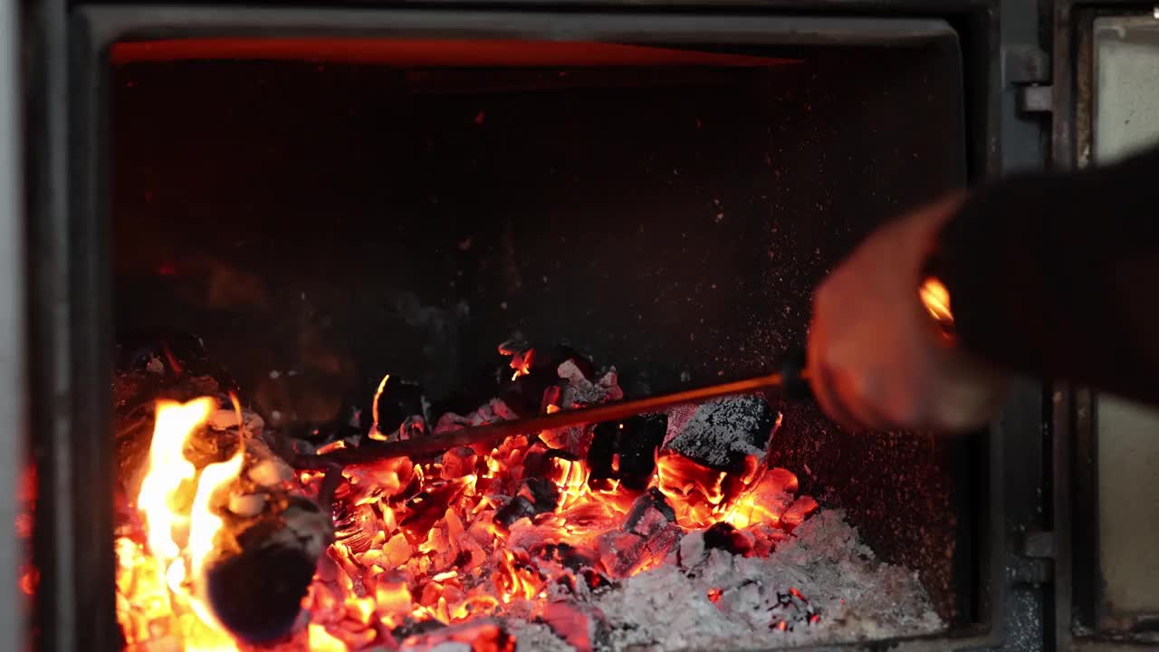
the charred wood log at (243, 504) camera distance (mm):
720
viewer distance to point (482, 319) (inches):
40
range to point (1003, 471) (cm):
70
